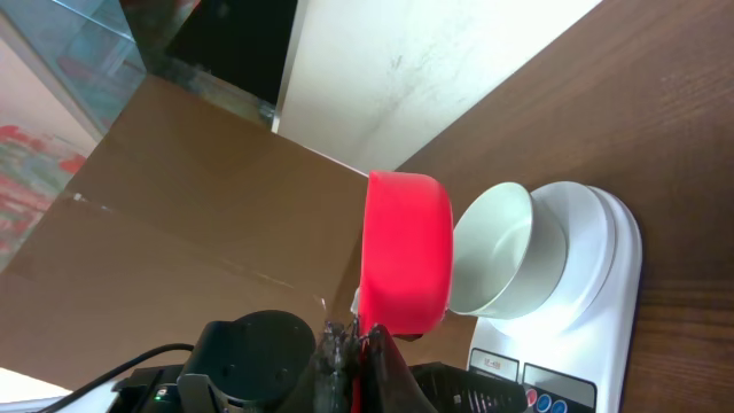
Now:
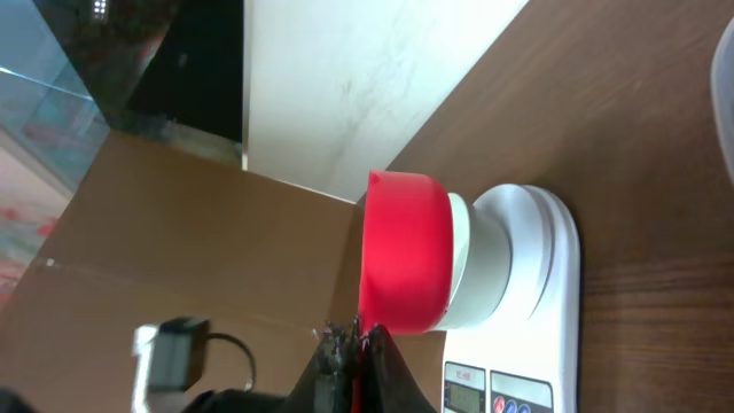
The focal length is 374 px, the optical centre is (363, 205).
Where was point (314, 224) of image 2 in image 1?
[336, 196]
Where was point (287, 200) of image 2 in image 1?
[312, 168]
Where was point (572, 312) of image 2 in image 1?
[627, 318]
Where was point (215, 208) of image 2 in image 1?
[240, 166]
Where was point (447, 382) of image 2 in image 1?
[473, 368]
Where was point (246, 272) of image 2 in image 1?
[263, 233]
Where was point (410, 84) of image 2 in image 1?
[461, 67]
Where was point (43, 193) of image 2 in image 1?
[69, 128]
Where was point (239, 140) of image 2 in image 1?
[273, 102]
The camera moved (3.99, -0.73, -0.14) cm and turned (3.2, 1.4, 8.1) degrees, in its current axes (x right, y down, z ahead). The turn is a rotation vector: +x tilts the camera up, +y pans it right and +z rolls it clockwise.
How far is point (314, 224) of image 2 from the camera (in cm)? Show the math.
In image 1: (336, 196)
Lens distortion: small
With the camera's turn undone = (336, 196) rotated by (-3.2, -1.4, -8.1) degrees = (327, 221)
Disparity in x = 327 − 314 = 13 px
Pixels from centre = 327 − 363 = -36 px
Depth = (focal length × move right − pixels from centre × move ahead) / disparity = (374 × 3.99 − (-36) × (-0.14)) / 13 = (1492.26 − 5.04) / 13 = 1487.22 / 13 = 114.4 cm
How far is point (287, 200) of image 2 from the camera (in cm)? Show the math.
In image 1: (312, 168)
Lens distortion: small
With the camera's turn undone = (312, 168) rotated by (-3.2, -1.4, -8.1) degrees = (300, 197)
Disparity in x = 300 − 287 = 13 px
Pixels from centre = 300 − 363 = -63 px
Depth = (focal length × move right − pixels from centre × move ahead) / disparity = (374 × 3.99 − (-63) × (-0.14)) / 13 = (1492.26 − 8.82) / 13 = 1483.44 / 13 = 114.1 cm
